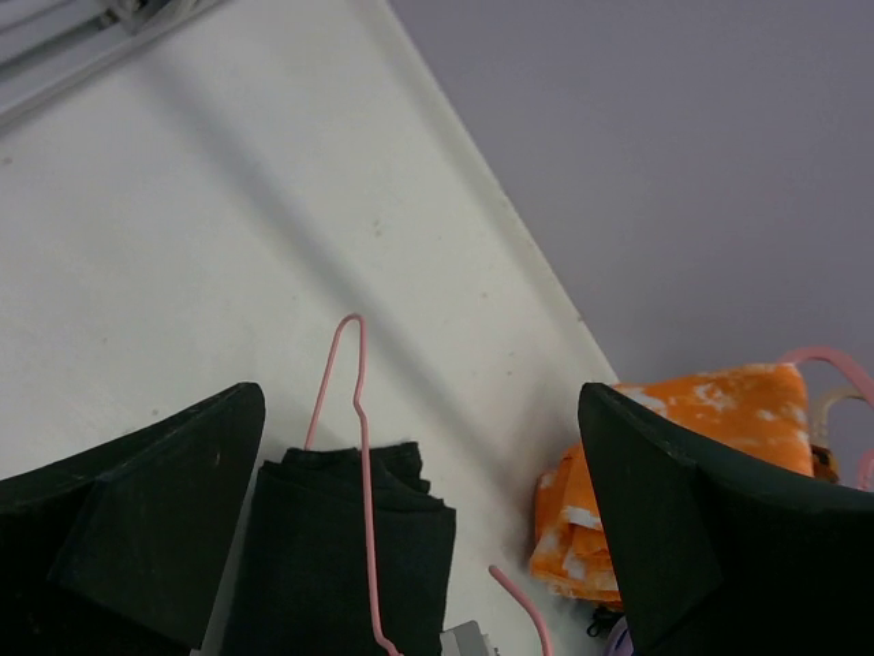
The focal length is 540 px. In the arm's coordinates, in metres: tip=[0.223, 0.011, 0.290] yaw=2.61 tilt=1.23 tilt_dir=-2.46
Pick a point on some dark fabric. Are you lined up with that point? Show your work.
Dark fabric: at (302, 604)
Spot straight below the gripper: (119, 423)
Offset right in the picture ≈ 0.127 m
Offset up in the picture ≈ -0.134 m
Picture right, in the arm's axes = (cos(yaw), sin(yaw)) = (cos(2.61), sin(2.61)) = (-0.862, 0.507)
Picture up, in the arm's axes = (-sin(yaw), cos(yaw)) = (-0.507, -0.862)
Move = offset right * picture right + offset up * picture up = 0.127 * (-0.862, 0.507) + (-0.134) * (-0.507, -0.862) = (-0.042, 0.180) m
Target = tip + move = (0.223, 0.011) + (-0.042, 0.180) = (0.181, 0.191) m
Length of the move = sqrt((-0.042)^2 + 0.180^2) = 0.185 m
Lined up (within 0.02 m)? 0.185 >= 0.02, so no
